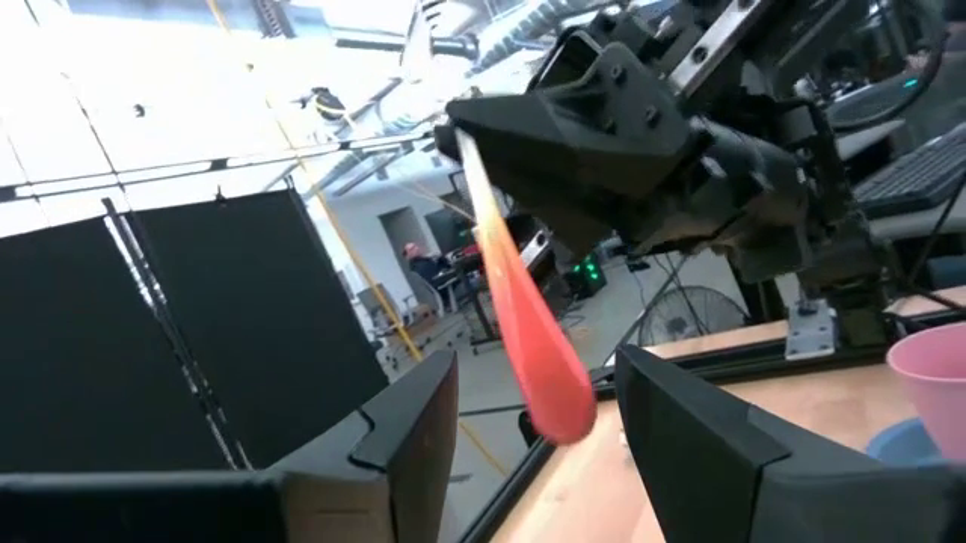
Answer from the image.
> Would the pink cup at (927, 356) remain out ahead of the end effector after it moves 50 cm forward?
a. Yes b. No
b
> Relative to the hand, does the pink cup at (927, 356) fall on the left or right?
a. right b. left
a
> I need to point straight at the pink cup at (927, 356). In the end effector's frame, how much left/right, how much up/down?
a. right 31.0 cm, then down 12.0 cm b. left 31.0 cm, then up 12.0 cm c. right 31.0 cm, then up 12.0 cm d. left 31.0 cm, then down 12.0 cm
a
